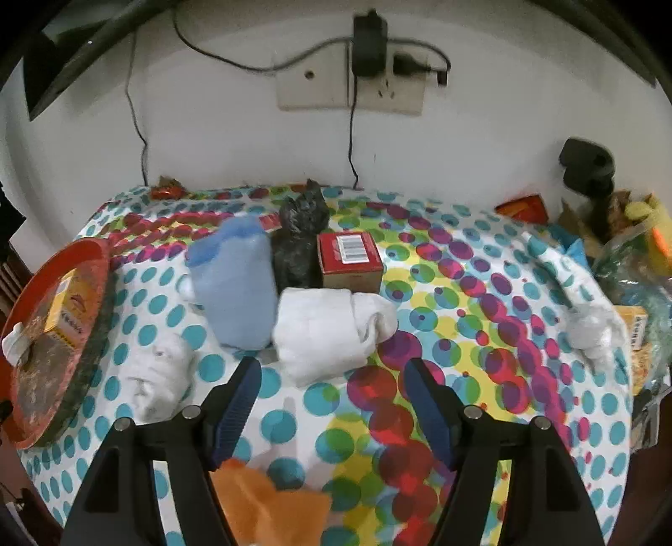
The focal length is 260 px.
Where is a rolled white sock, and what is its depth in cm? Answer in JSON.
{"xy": [328, 332], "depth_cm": 14.4}
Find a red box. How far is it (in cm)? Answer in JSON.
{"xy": [351, 263], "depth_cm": 18.2}
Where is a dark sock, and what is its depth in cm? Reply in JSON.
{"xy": [300, 235], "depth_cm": 20.1}
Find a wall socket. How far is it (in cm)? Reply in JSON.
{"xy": [349, 84], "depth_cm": 22.1}
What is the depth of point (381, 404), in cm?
15.7
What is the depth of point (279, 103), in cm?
25.0
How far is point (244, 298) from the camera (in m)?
0.159
